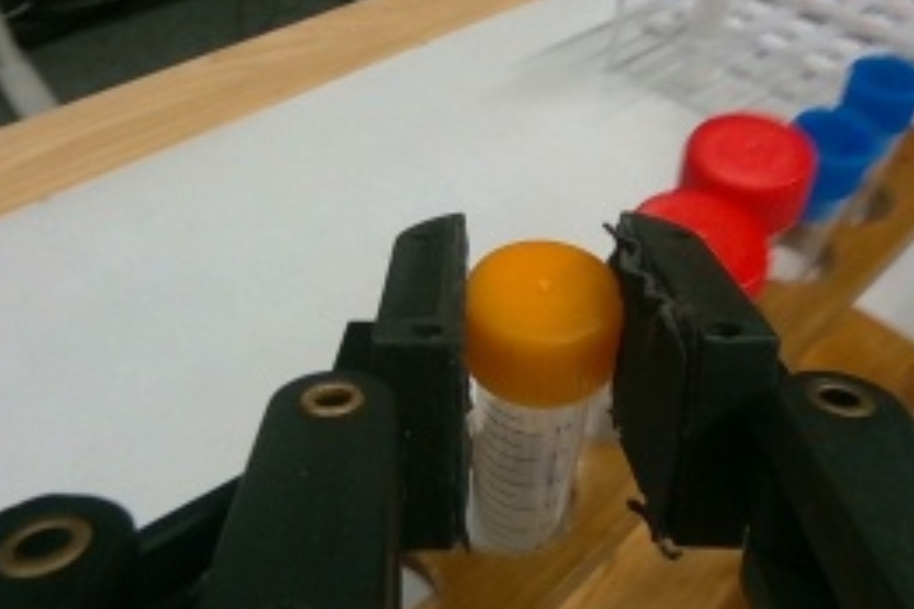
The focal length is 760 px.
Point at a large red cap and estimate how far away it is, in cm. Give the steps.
Location: (751, 159)
Edge pixels: (695, 134), (806, 194)
Size in the image = √((806 − 695)² + (194 − 134)²) = 126 px
True size ≈ 2.0 cm
Distance from the camera = focal length × true size / size in the image = 760 × 2.0 / 126 = 12.1 cm
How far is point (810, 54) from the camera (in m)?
0.307
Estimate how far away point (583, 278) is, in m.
0.091
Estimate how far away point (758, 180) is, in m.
0.119
